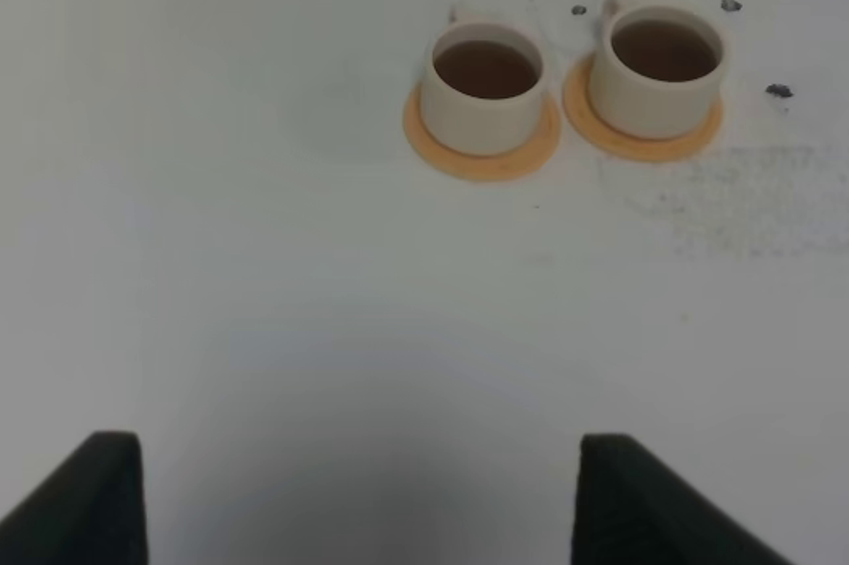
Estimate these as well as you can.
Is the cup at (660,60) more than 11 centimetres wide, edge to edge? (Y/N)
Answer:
N
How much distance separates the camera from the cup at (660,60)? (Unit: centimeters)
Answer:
45.3 centimetres
